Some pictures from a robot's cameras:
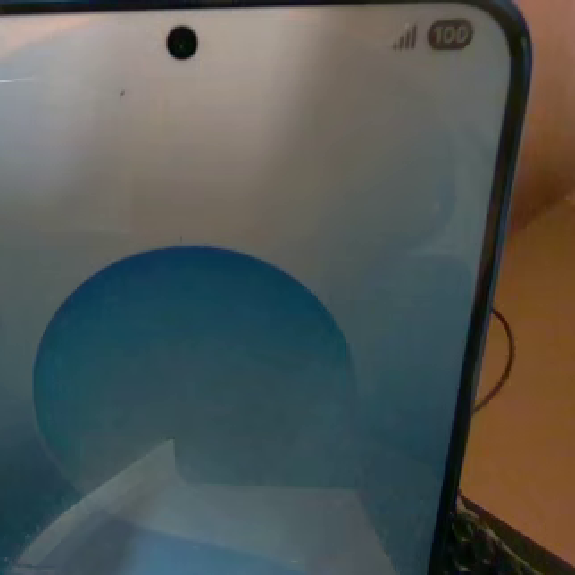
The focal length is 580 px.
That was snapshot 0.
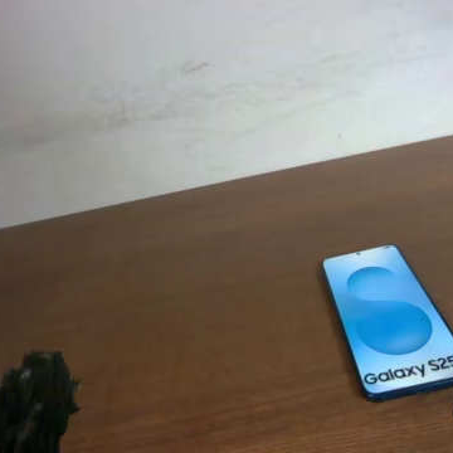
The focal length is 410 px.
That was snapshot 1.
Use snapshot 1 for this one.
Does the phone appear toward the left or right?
right
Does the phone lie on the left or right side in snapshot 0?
left
